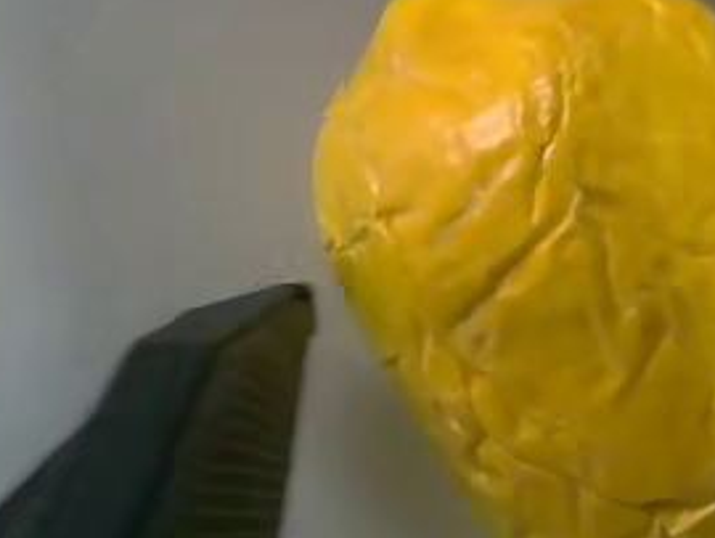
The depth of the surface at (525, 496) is 89 mm.
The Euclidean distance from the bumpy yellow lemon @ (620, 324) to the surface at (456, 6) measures 31 mm.
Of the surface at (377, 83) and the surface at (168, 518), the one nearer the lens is the surface at (168, 518).
